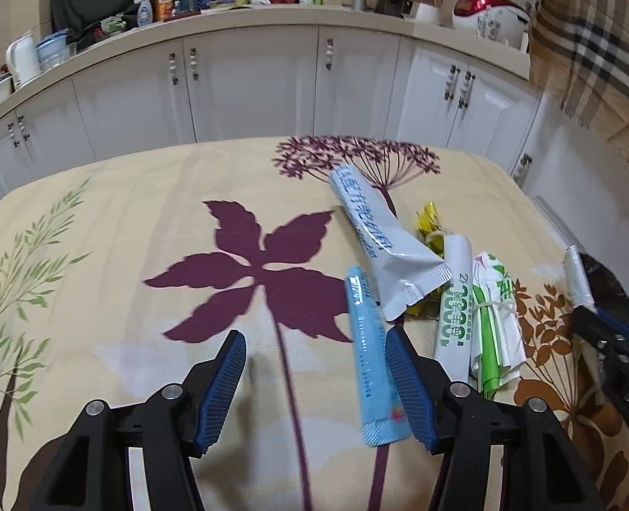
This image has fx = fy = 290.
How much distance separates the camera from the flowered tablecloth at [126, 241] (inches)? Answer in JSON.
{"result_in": 6.9}
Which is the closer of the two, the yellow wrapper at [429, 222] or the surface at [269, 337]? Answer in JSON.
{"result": "surface at [269, 337]"}
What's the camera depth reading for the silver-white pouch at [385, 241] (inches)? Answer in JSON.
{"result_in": 5.9}
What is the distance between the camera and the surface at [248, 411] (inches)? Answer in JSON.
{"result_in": 4.3}
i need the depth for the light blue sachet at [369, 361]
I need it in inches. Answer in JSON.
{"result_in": 4.8}
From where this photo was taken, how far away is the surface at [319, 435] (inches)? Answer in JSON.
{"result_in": 4.1}
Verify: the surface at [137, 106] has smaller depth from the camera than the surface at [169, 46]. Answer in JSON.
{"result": false}
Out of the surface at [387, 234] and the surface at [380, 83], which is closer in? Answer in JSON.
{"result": "surface at [387, 234]"}
